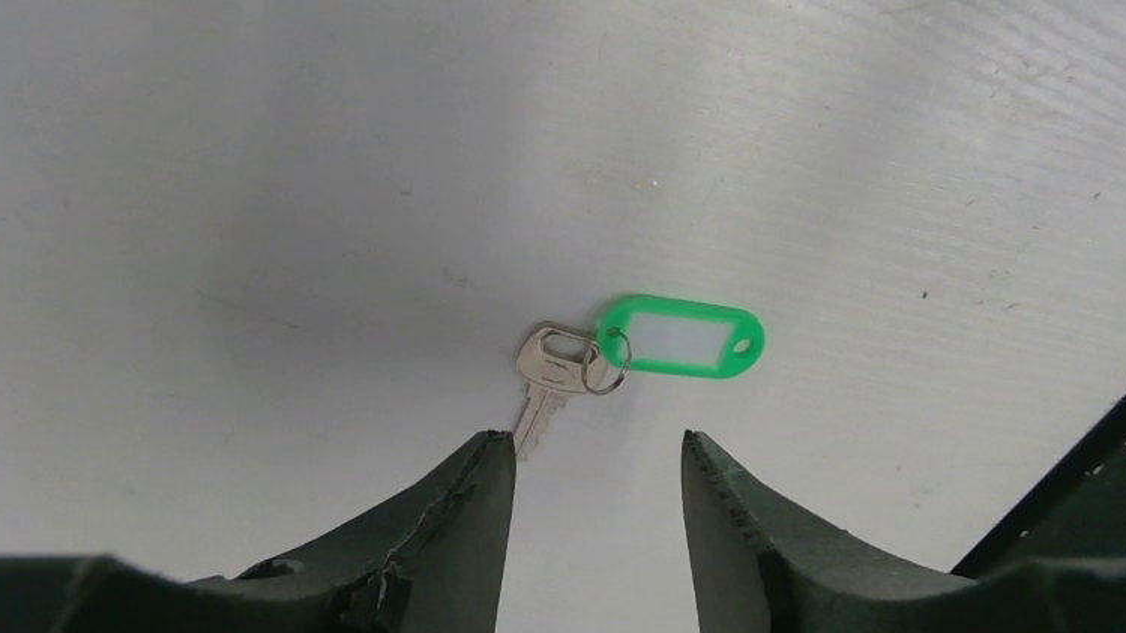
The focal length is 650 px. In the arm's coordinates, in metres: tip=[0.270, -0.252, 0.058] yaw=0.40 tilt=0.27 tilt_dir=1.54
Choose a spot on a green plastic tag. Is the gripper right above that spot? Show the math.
Green plastic tag: at (698, 338)
Spot straight below the gripper: (583, 349)
Offset right in the picture: about 0.033 m
Offset up in the picture: about 0.001 m
Picture right, in the arm's axes = (cos(yaw), sin(yaw)) = (cos(0.40), sin(0.40)) = (0.921, 0.389)
Picture up, in the arm's axes = (-sin(yaw), cos(yaw)) = (-0.389, 0.921)
Move = offset right * picture right + offset up * picture up = 0.033 * (0.921, 0.389) + 0.001 * (-0.389, 0.921) = (0.030, 0.014) m
New position = tip + move = (0.270, -0.252) + (0.030, 0.014) = (0.300, -0.238) m
Length of the move = sqrt(0.030^2 + 0.014^2) = 0.033 m
Lined up (within 0.02 m)? 0.033 >= 0.02, so no
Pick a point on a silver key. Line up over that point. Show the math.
Silver key: at (553, 371)
Spot straight below the gripper: (583, 349)
Offset right in the picture: about -0.008 m
Offset up in the picture: about -0.007 m
Picture right, in the arm's axes = (cos(yaw), sin(yaw)) = (cos(0.40), sin(0.40)) = (0.921, 0.389)
Picture up, in the arm's axes = (-sin(yaw), cos(yaw)) = (-0.389, 0.921)
Move = offset right * picture right + offset up * picture up = -0.008 * (0.921, 0.389) + (-0.007) * (-0.389, 0.921) = (-0.005, -0.010) m
New position = tip + move = (0.270, -0.252) + (-0.005, -0.010) = (0.265, -0.262) m
Length of the move = sqrt((-0.005)^2 + (-0.010)^2) = 0.011 m
Lined up before moving (within 0.02 m)? 0.011 < 0.02, so yes
